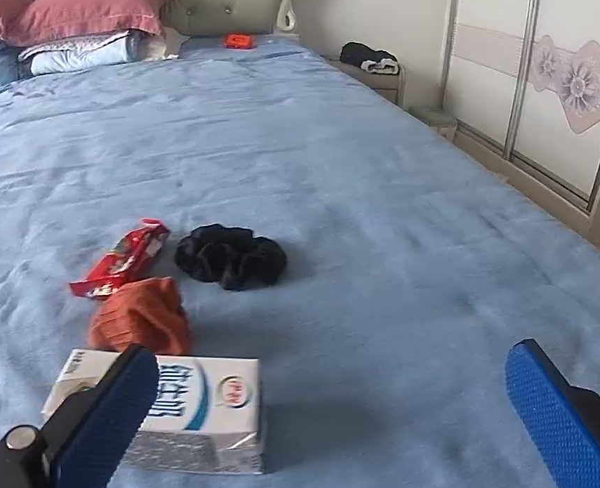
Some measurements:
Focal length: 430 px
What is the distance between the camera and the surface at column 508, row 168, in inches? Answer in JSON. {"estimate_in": 70.5}
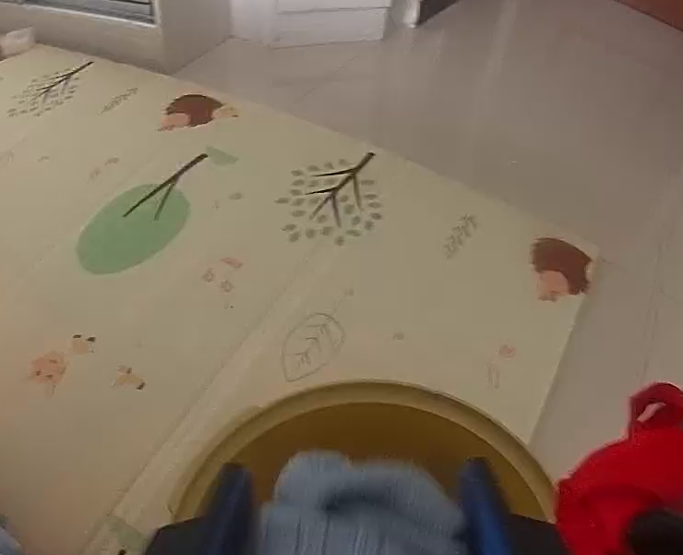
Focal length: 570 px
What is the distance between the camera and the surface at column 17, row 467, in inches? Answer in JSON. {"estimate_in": 23.4}
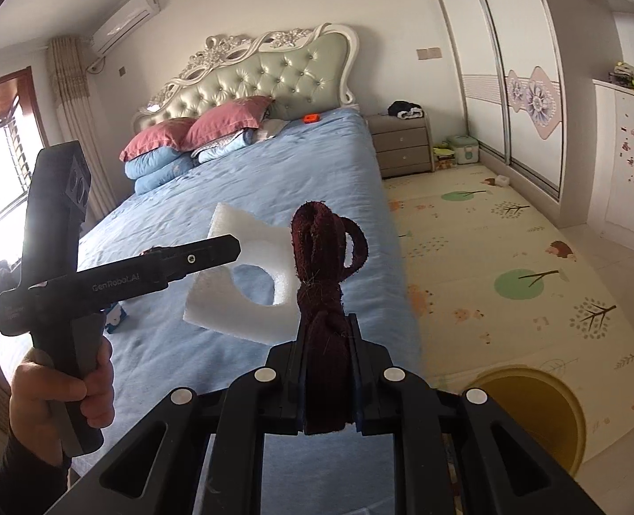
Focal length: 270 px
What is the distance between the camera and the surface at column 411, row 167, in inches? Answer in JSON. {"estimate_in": 68.2}
